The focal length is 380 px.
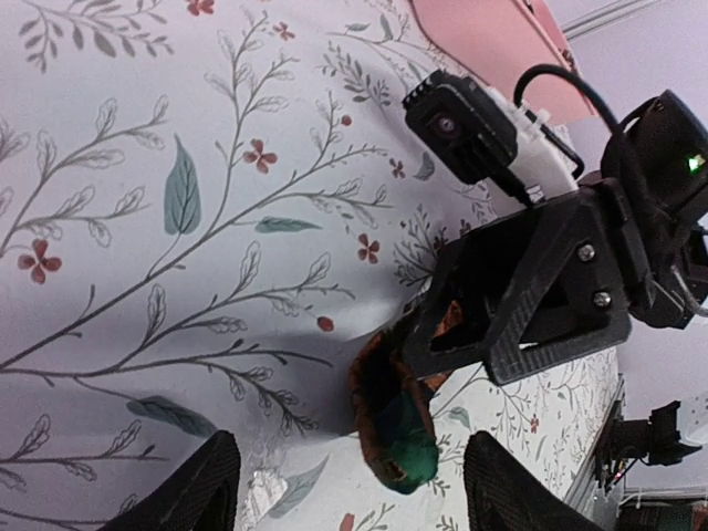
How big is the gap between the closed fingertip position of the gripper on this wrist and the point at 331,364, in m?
0.049

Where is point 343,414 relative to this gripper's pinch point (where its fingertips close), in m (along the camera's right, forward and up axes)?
(-0.003, 0.046, -0.009)

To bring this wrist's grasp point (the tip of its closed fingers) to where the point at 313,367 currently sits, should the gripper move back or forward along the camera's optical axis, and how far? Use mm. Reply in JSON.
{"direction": "forward", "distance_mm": 42}

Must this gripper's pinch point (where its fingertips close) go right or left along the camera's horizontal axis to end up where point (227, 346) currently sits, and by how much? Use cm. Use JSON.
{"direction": "left", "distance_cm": 4.0}

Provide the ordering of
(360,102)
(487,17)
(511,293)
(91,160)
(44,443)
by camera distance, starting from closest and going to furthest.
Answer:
(44,443)
(91,160)
(511,293)
(360,102)
(487,17)

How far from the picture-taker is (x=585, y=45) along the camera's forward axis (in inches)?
24.96

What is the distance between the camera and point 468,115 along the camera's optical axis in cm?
14.9

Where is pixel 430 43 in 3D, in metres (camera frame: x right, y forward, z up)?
(0.066, 0.270, 0.178)

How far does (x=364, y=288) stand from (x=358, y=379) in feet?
0.133

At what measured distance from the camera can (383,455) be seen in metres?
0.107

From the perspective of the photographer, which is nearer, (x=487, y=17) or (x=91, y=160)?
(x=91, y=160)

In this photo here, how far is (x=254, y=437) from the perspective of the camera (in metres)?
0.113

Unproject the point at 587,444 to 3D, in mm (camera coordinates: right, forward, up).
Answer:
(297, 371, -231)

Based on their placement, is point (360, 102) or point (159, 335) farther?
point (360, 102)

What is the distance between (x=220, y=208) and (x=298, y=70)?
0.275 feet

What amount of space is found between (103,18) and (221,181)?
0.082 metres

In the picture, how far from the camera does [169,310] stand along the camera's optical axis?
0.341ft

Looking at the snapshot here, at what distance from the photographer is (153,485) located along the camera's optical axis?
0.284 feet

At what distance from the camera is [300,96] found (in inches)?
6.27

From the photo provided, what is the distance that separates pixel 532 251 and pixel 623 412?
0.718m

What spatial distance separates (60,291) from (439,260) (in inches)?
6.40

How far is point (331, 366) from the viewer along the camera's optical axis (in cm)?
14.1

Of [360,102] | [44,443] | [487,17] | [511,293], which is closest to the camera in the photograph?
[44,443]

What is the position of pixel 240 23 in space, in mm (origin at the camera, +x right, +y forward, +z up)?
(-50, 143, 107)

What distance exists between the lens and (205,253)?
0.380ft

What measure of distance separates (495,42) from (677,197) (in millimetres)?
191

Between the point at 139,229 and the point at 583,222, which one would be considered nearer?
the point at 139,229
